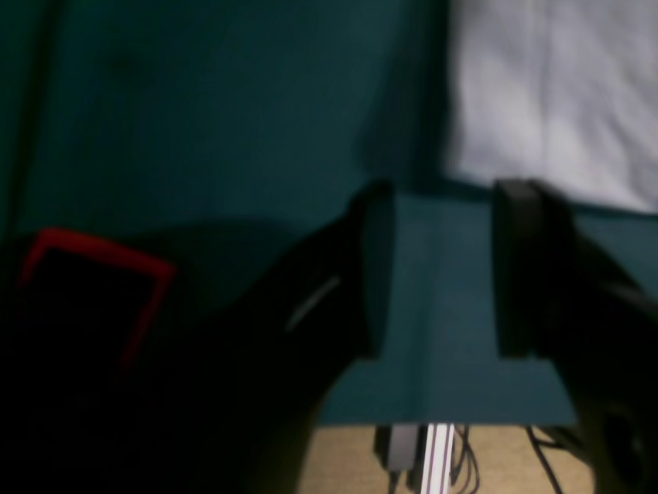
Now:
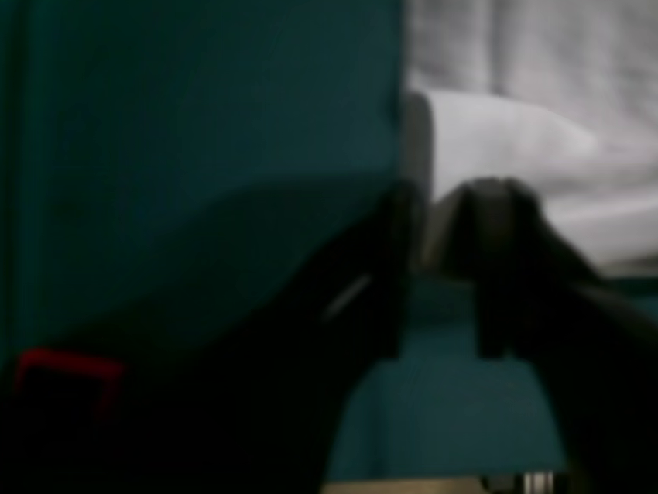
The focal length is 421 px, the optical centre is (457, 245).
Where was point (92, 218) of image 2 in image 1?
[148, 92]
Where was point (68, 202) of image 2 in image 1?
[118, 65]
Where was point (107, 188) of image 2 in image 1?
[172, 60]
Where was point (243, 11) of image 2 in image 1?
out of view
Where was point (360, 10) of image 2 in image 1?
out of view
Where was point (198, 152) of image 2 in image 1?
[288, 44]
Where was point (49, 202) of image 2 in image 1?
[92, 60]
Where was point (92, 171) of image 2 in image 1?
[155, 35]
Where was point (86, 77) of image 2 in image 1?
out of view
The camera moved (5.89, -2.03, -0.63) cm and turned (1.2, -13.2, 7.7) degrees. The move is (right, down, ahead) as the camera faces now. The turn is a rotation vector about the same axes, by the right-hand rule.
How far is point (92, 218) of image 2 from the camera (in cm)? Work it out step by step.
Same point in image 1: (148, 92)
Lens distortion: small
With the camera's turn undone = (148, 92) rotated by (-1.2, 13.2, -7.7) degrees = (265, 152)
Parallax in x = 265 - 92 = 173 px
Pixels from centre = 265 - 457 = -192 px
Depth = (focal length · move right - pixels from centre · move ahead) / parallax = (421 · 5.89 - (-192) · (-0.63)) / 173 = (2479.69 - 120.96) / 173 = 2358.73 / 173 = 13.6 cm
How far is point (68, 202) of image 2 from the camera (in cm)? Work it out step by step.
Same point in image 1: (118, 65)
Lens distortion: small
With the camera's turn undone = (118, 65) rotated by (-1.2, 13.2, -7.7) degrees = (240, 134)
Parallax in x = 240 - 68 = 172 px
Pixels from centre = 240 - 457 = -217 px
Depth = (focal length · move right - pixels from centre · move ahead) / parallax = (421 · 5.89 - (-217) · (-0.63)) / 172 = (2479.69 - 136.71) / 172 = 2342.98 / 172 = 13.6 cm
